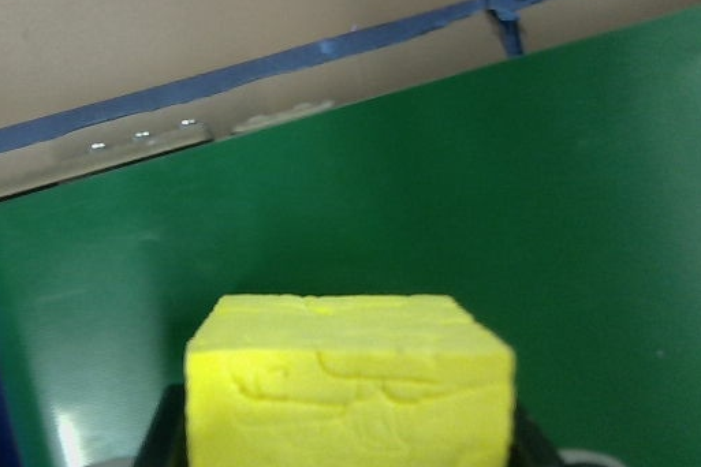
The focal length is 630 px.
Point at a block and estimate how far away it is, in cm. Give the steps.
Pixel: (350, 404)
Opposite edges: (186, 403), (514, 403)
Size in pixels = 514 - 186 = 328 px
True size: about 6.6 cm
Depth = focal length * true size / size in pixels = 630 * 6.6 / 328 = 12.7 cm
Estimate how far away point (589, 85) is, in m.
0.20
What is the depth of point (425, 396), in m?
0.13
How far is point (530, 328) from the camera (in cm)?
18.7
